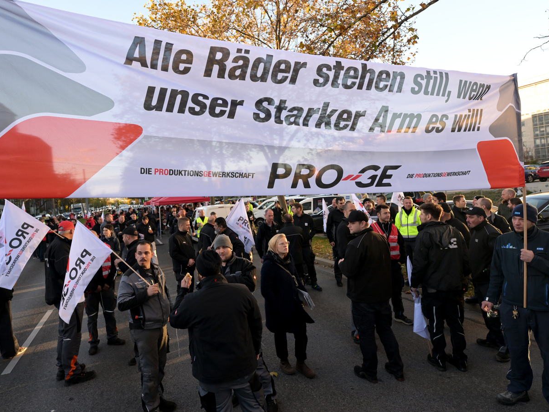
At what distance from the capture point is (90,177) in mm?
2266

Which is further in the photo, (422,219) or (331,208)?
(331,208)

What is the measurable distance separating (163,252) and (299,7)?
40.0 feet

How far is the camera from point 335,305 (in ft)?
24.7

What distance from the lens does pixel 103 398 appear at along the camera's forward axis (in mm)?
4153

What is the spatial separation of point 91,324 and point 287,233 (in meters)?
4.18

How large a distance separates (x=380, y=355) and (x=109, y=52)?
4.92 meters

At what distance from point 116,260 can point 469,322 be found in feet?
19.0

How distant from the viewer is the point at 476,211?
5.54 m

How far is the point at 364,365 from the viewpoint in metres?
4.44

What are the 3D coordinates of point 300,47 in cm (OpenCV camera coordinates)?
(89, -563, 1330)

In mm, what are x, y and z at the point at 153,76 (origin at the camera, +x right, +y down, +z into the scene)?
(-845, -900, 2494)

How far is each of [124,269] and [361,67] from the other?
5322 mm

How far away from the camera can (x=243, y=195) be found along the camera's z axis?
2621mm

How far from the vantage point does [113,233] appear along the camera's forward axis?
798 cm

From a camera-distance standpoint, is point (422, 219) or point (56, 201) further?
point (56, 201)

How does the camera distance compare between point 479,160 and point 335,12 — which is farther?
point 335,12

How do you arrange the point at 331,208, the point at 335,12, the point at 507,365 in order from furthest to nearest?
the point at 331,208, the point at 335,12, the point at 507,365

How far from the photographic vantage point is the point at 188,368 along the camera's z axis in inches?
192

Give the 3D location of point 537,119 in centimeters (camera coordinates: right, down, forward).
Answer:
(4793, -1593, 7275)

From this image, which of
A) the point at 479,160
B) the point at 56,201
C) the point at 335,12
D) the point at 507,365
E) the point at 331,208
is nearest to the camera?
the point at 479,160

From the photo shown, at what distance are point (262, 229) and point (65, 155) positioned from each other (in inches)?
258

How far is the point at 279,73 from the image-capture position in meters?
2.93
